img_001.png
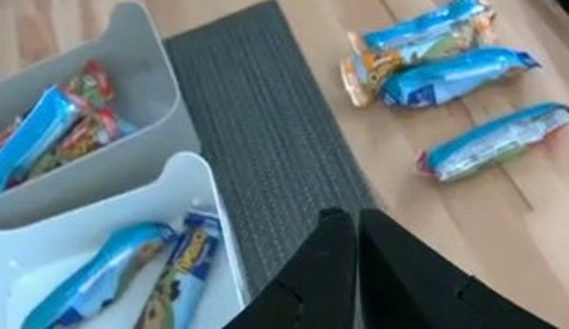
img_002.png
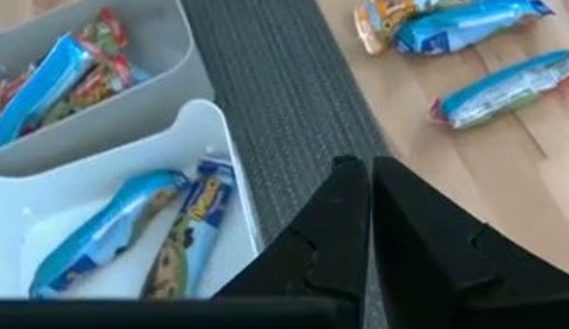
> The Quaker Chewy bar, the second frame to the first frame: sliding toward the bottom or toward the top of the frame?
toward the bottom
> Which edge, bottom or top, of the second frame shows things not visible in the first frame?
bottom
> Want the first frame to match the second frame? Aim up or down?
down
